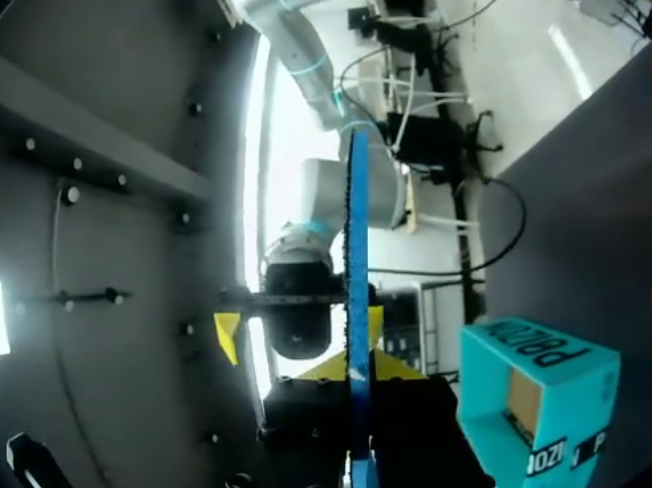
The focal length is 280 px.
the spot at pixel (x=221, y=127) depth: 10.8 ft
the spot at pixel (x=231, y=377) z distance from camera: 10.2 ft
the insole near (x=357, y=304) or the spot at pixel (x=410, y=69) farther away: The spot at pixel (x=410, y=69)
true distance the insole near (x=357, y=304) to the spot at pixel (x=221, y=127): 12.6 ft
the spot at pixel (x=199, y=199) depth (from camera): 9.7 ft
the spot at pixel (x=448, y=361) depth: 9.4 ft
the spot at pixel (x=403, y=72) camera depth: 9.7 ft
lens-to-spot at pixel (x=226, y=33) distance: 10.6 ft
